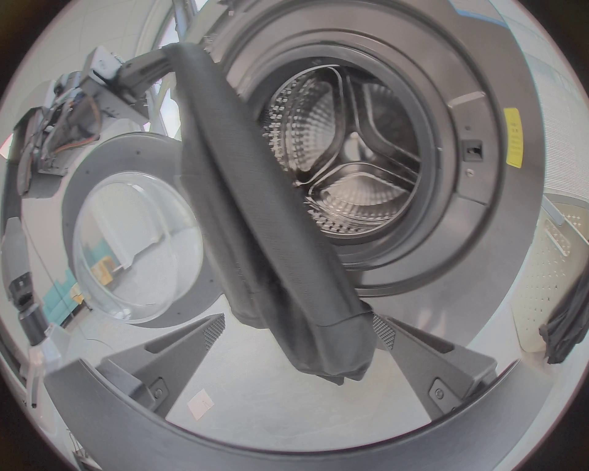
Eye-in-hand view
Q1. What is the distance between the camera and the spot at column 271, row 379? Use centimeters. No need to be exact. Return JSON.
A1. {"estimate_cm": 35}

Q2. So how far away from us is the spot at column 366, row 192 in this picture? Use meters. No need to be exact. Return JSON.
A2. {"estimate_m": 0.45}

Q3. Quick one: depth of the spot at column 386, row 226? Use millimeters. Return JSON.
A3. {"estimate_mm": 242}

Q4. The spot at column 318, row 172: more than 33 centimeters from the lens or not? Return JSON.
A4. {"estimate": true}

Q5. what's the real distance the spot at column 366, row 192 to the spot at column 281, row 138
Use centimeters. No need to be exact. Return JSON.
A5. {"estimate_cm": 34}

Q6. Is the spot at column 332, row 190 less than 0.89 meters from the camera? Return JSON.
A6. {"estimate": true}

